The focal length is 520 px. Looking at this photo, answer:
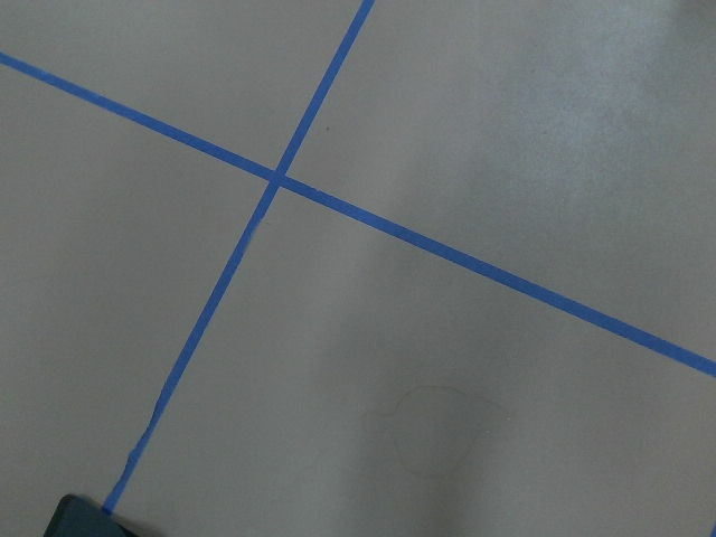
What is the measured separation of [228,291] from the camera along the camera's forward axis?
430 mm

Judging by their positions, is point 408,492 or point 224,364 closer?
point 408,492

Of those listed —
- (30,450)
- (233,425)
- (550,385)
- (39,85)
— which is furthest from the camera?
(39,85)

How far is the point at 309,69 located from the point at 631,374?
353mm

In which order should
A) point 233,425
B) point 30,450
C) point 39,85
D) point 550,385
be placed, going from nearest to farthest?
point 550,385
point 233,425
point 30,450
point 39,85

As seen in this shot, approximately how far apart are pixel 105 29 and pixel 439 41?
1.044ft

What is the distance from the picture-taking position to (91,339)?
1.457 ft

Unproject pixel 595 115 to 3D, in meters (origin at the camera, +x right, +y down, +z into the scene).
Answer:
(0.185, -0.118, 0.401)

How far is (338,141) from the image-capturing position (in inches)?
17.09

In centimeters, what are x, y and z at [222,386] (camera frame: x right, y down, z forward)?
(-11.0, 9.7, 41.8)

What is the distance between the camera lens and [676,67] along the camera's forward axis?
396mm

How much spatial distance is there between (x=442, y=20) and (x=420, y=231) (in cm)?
18.2

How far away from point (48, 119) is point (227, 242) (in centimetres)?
22.4

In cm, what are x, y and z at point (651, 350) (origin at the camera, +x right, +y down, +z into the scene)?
(21.0, 6.0, 36.9)

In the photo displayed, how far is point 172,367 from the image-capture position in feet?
1.40

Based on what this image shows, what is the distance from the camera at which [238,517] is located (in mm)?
399

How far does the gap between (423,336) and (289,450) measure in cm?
13.7

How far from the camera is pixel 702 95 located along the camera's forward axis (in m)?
0.39

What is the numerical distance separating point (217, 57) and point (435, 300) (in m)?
0.29

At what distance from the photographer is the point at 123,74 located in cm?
48.1

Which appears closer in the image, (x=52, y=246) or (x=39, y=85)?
(x=52, y=246)

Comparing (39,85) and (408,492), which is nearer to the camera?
(408,492)

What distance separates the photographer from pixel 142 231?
1.482 ft
